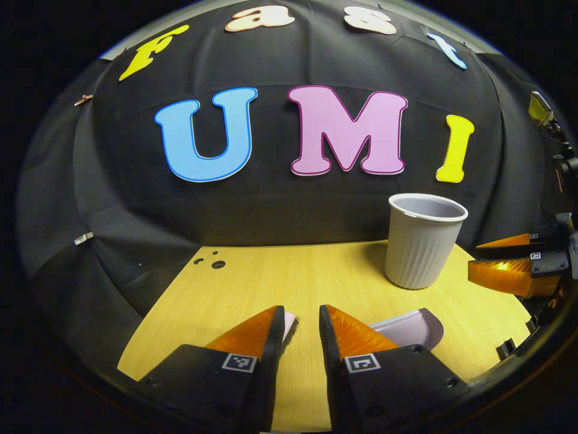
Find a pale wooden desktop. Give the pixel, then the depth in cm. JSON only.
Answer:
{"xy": [303, 277], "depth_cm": 56.8}

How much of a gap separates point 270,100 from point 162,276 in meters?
0.80

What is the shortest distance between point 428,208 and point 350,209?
27.1 centimetres

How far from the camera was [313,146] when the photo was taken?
509 millimetres

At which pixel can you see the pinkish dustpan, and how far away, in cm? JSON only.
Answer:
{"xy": [414, 326], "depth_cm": 31.8}

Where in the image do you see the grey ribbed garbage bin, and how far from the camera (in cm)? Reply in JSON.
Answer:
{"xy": [422, 242], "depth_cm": 38.1}

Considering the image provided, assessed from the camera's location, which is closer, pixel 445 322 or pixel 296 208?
pixel 445 322

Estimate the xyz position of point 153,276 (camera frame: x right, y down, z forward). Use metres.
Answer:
(-0.571, 0.275, 0.619)

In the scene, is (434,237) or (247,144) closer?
(434,237)

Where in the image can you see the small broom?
(288, 320)

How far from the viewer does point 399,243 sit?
0.44 meters

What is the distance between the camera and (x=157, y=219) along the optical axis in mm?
621

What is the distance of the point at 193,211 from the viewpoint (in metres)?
0.64

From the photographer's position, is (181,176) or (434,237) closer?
(434,237)

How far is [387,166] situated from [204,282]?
2.387 ft

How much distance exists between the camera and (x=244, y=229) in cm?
68.4

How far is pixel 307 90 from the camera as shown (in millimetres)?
418

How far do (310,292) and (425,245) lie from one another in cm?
34.2

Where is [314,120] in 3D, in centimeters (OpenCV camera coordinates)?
(6.5, -29.9, 46.4)

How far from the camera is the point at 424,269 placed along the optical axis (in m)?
0.41

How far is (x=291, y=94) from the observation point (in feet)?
1.39
